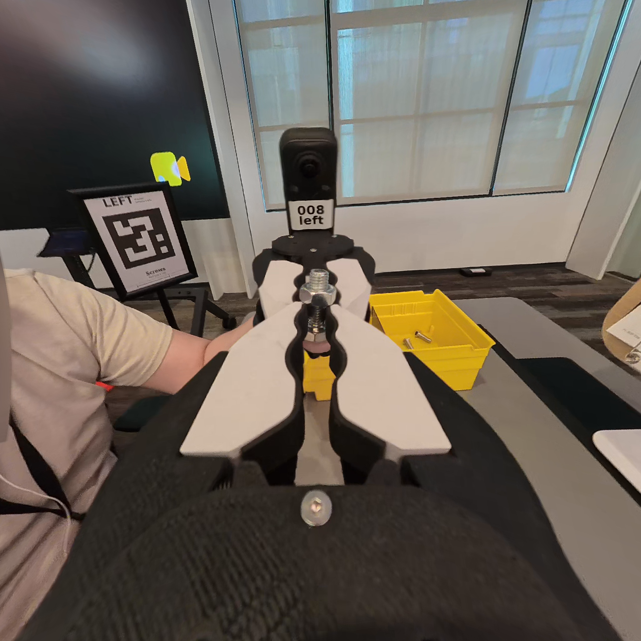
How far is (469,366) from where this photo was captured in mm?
422

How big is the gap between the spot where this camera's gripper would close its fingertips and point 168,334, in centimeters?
36.9

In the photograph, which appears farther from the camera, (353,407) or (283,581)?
(353,407)

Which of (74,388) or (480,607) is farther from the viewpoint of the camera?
(74,388)

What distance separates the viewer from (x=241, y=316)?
2.40 m

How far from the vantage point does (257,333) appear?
4.15 inches

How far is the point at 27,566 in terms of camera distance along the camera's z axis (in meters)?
0.30

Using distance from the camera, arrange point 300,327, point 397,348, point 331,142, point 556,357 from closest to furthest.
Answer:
point 397,348 → point 300,327 → point 331,142 → point 556,357

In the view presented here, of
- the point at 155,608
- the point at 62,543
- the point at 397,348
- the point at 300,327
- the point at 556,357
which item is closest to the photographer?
the point at 155,608

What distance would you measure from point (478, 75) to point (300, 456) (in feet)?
10.60

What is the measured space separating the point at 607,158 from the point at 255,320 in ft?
12.14

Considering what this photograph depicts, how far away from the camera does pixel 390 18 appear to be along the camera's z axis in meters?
2.11

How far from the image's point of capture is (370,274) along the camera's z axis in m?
0.19

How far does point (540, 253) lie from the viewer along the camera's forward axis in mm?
2876

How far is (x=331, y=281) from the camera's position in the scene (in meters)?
0.19

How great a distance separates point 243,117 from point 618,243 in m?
3.68

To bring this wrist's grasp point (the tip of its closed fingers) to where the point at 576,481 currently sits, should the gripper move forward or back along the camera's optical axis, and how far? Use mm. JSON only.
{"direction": "forward", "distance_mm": 173}

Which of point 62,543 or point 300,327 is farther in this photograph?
point 62,543

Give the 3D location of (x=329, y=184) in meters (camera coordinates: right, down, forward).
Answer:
(0.007, -0.113, 0.223)

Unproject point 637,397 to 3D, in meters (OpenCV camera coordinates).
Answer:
(0.496, 0.120, 0.421)

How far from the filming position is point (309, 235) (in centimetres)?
25.3

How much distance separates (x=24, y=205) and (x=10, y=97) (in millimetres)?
449

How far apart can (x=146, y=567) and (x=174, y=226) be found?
1.00 m

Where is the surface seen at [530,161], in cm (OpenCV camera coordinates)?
(198.4, -149.9, 253.4)

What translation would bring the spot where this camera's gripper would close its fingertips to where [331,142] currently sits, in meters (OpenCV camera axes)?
(0.009, -0.125, 0.052)

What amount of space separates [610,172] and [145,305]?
453.1 centimetres

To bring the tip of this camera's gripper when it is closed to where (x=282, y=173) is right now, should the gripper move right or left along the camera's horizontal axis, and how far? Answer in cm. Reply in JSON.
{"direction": "left", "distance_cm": 2.8}
